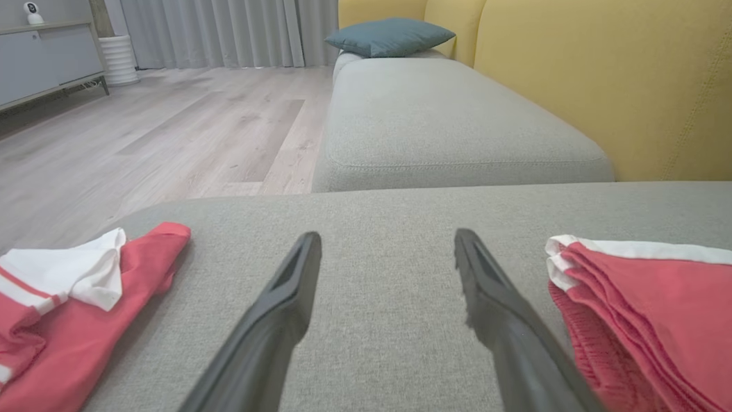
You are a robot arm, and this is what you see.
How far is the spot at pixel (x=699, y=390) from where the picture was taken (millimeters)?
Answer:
120 mm.
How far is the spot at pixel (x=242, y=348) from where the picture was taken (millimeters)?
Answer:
67 mm.
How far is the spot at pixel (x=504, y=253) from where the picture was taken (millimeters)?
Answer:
287 mm.
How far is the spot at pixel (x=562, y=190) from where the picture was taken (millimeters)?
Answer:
406 mm.
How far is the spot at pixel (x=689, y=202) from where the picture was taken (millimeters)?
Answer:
360 mm.
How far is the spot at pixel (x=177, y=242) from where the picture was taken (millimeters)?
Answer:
298 mm.
